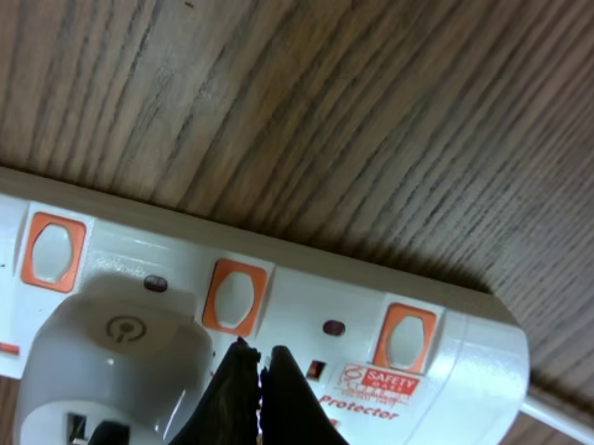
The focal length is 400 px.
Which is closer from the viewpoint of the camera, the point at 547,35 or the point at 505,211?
the point at 547,35

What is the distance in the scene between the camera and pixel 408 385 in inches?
5.25

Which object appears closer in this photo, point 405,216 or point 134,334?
point 134,334

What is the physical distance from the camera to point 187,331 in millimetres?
108

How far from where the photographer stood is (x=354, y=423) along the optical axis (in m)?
0.14

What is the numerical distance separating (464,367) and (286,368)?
0.256 ft

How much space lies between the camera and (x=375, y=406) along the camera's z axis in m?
0.14

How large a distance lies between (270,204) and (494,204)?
74 millimetres

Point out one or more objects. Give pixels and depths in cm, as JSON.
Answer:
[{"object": "white plug", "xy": [111, 359], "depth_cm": 9.0}, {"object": "socket", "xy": [484, 340], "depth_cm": 13.1}]

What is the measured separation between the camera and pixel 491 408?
140mm

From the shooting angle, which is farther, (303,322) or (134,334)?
(303,322)

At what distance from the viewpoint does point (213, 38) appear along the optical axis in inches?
4.43

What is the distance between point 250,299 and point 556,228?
0.11m

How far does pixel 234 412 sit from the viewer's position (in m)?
0.06

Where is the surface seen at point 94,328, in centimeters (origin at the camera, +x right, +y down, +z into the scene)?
(-5.0, 2.6, 9.6)

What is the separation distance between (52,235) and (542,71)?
0.15m

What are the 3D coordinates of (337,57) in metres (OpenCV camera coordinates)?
(0.011, -0.048, 0.116)

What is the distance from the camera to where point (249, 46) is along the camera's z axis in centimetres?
11.4
